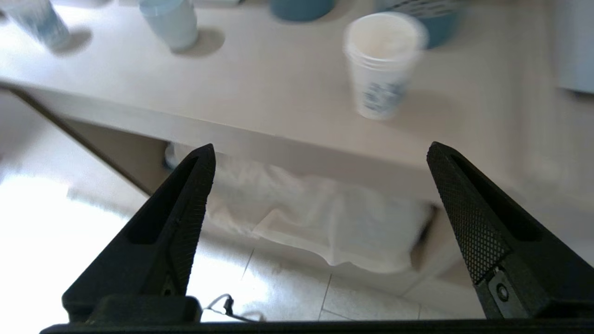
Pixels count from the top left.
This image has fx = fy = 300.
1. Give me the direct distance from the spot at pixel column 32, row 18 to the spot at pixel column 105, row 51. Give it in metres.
0.109 metres
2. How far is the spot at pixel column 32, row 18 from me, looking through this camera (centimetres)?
50.2 centimetres
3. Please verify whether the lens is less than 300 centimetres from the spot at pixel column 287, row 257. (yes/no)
yes
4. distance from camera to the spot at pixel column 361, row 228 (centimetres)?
72.4 centimetres
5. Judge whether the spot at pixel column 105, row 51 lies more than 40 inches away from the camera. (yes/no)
no
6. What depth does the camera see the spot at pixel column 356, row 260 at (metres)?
0.770 metres
